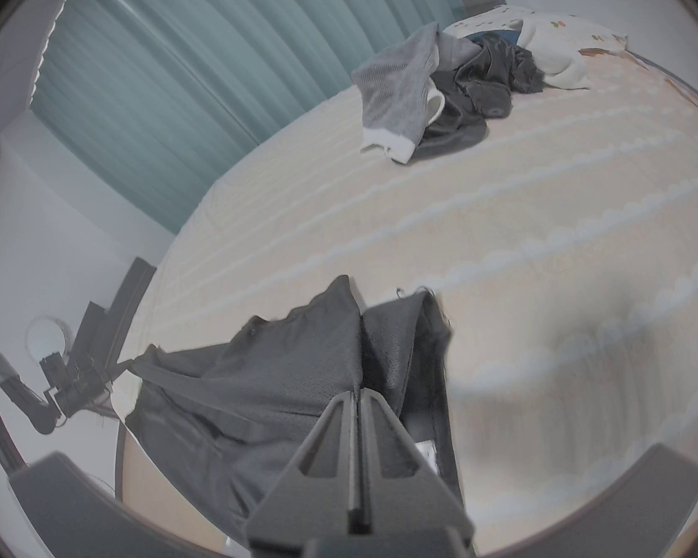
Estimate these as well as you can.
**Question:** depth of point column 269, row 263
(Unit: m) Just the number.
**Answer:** 0.302

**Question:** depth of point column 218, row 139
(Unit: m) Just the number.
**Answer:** 1.320

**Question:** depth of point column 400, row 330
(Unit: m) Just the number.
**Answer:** 0.130

